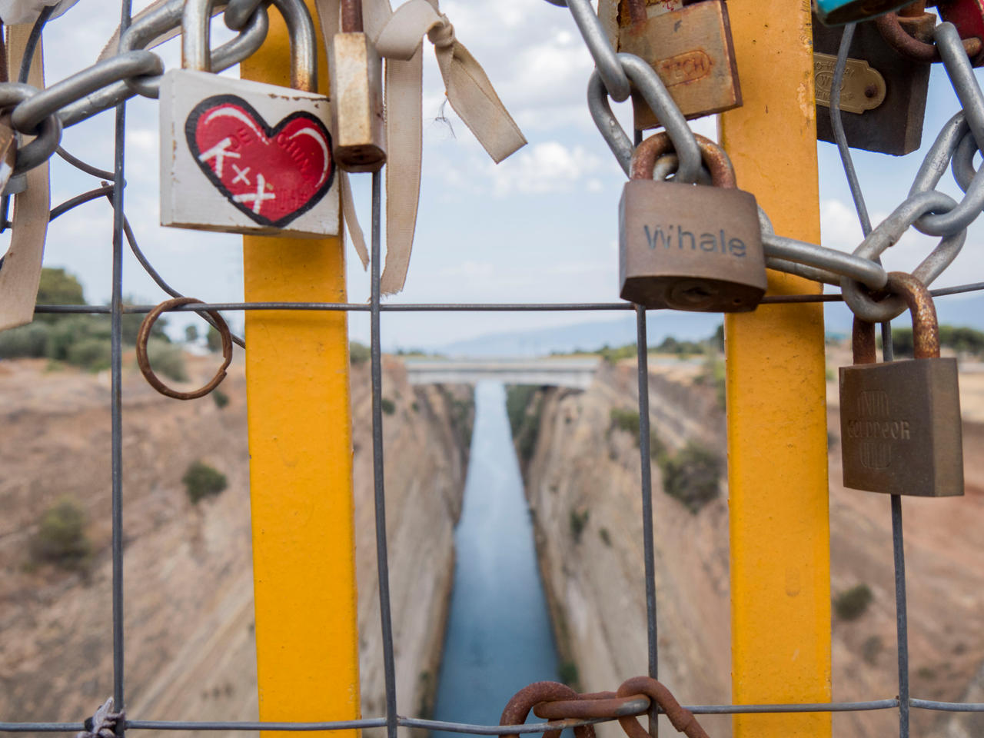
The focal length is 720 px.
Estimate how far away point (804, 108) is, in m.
0.296
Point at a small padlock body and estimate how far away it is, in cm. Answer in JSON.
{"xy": [245, 157], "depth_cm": 25.2}
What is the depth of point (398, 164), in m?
0.282
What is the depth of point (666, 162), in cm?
25.3
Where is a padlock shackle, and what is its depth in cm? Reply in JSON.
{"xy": [666, 147], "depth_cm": 25.4}
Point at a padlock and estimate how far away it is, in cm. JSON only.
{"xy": [902, 410], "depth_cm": 25.2}
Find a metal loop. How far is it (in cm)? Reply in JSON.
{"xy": [84, 87], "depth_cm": 25.1}
